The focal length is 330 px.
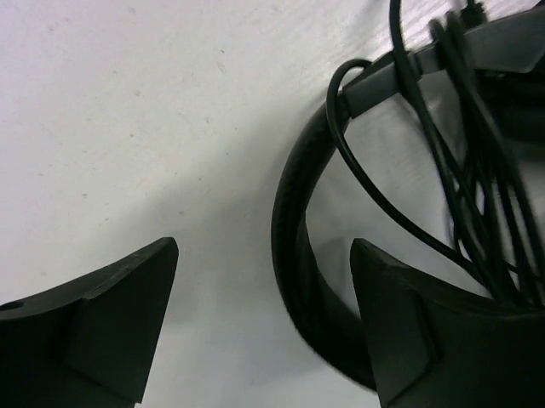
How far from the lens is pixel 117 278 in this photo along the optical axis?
9.7cm

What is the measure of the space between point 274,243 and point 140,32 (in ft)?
0.390

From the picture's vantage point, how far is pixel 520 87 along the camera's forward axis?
0.121 m

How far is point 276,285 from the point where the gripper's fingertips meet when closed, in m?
0.038

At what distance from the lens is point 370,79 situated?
4.98 inches

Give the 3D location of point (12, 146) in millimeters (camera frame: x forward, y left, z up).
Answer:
(184, 147, 32)

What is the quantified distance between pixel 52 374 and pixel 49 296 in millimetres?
22

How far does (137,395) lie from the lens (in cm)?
10.9

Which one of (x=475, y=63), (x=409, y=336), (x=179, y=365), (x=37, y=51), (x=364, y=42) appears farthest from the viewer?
(x=179, y=365)

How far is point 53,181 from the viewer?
0.185 m

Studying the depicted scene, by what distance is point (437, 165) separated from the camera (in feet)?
0.457

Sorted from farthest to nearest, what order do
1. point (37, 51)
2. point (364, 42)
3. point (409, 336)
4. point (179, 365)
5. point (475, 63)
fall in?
1. point (179, 365)
2. point (37, 51)
3. point (364, 42)
4. point (475, 63)
5. point (409, 336)

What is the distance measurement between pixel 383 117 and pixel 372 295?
0.260 feet

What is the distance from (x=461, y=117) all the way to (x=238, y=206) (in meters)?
0.109

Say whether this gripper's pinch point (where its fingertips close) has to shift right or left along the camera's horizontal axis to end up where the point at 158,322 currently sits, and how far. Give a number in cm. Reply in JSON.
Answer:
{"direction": "left", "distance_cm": 3.9}

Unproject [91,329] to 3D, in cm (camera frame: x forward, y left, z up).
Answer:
(8.2, 4.6, -3.2)

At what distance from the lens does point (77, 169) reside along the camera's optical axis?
7.11 inches

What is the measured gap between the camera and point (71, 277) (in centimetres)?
19.8

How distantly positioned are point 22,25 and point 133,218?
111 mm

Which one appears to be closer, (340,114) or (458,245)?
(340,114)

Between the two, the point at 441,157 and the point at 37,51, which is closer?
the point at 441,157

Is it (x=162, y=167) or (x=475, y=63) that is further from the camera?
(x=162, y=167)

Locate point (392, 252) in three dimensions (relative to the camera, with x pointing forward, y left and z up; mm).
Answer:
(161, -58, -23)

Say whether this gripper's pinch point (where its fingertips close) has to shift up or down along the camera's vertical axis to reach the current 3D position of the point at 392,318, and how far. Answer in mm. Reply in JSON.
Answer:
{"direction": "down", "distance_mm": 17}

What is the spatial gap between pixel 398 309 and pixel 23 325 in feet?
0.286

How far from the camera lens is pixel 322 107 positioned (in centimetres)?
14.4

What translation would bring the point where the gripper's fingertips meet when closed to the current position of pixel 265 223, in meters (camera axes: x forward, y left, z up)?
(0.019, -0.002, 0.006)
